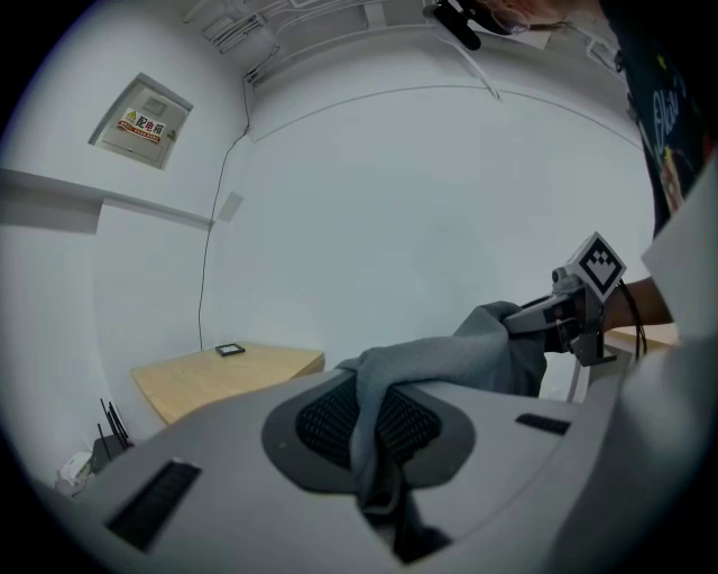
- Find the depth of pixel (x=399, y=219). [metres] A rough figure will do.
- Roughly 0.68 metres.
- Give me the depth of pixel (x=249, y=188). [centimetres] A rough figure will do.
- 89 centimetres from the camera.
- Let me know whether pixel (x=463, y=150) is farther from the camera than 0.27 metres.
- Yes
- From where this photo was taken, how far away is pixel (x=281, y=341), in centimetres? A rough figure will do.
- Close to 81 centimetres.
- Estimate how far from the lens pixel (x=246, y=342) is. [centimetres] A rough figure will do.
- Roughly 86 centimetres from the viewpoint.
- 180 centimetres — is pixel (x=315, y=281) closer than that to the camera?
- Yes
